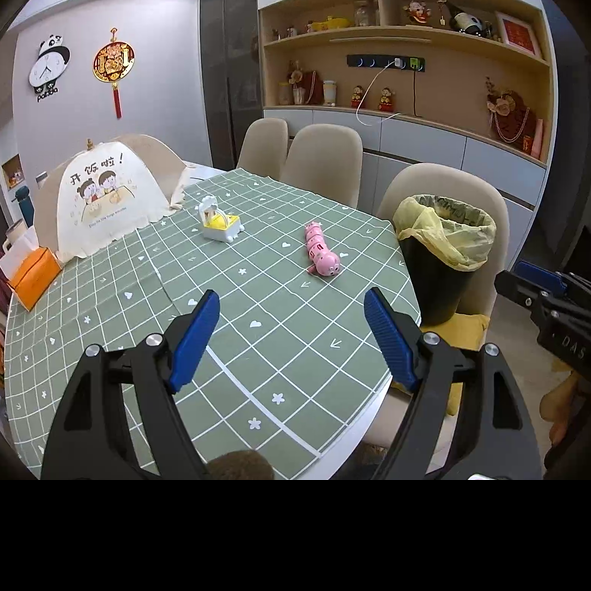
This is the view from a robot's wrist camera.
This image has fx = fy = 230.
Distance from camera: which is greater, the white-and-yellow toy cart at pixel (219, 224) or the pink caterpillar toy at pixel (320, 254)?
white-and-yellow toy cart
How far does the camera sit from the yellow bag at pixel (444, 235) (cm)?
32.9
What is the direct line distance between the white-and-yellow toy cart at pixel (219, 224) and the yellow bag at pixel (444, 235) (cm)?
41.5
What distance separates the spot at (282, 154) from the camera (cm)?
131.6
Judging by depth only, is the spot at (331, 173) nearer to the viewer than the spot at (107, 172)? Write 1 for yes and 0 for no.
0
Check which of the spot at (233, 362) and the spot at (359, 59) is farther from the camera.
spot at (359, 59)
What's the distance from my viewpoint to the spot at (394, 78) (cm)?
100.8
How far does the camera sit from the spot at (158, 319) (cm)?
28.8
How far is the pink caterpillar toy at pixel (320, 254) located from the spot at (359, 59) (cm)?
135.6
